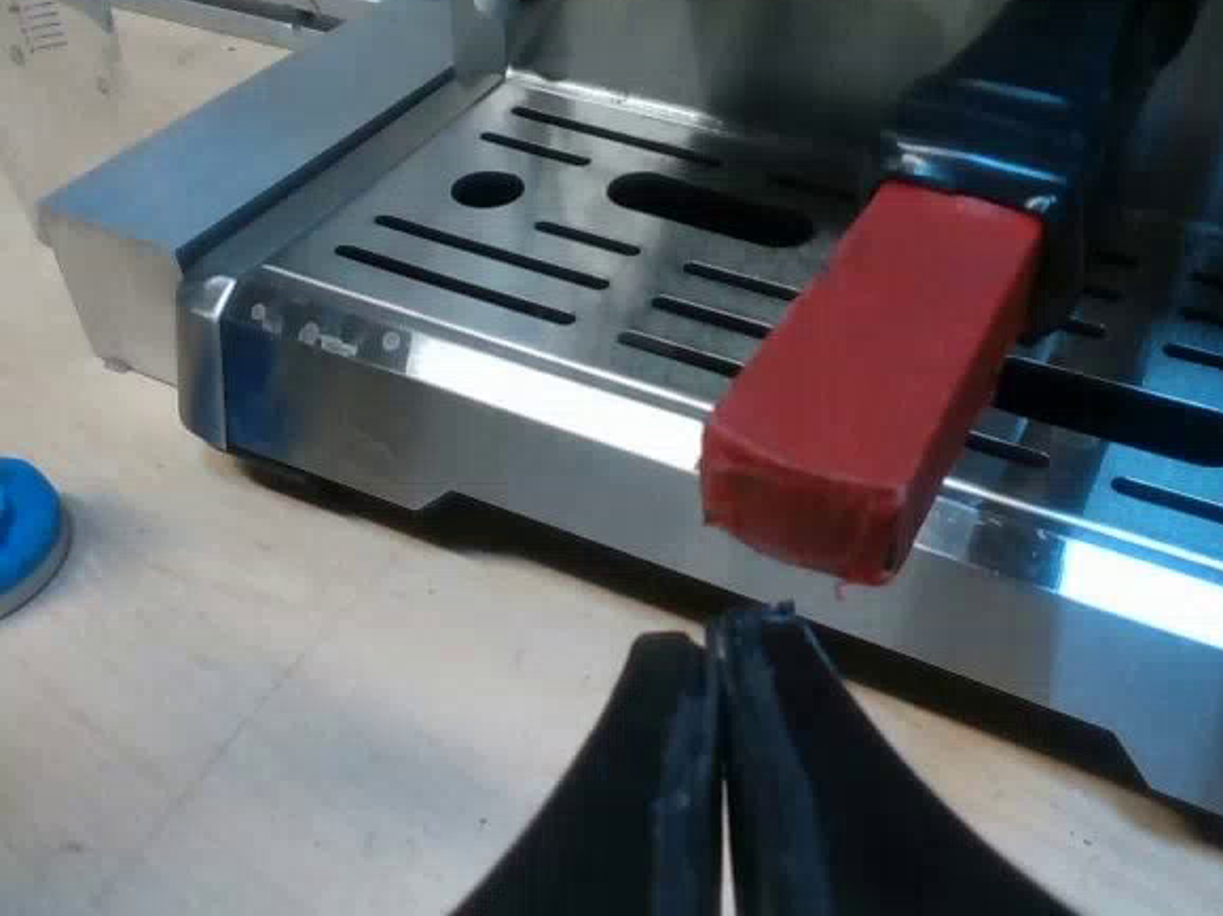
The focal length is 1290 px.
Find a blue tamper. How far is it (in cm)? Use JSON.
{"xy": [22, 536], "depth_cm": 30.4}
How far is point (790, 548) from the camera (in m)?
0.12
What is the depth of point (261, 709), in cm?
28.3
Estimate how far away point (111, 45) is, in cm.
40.5
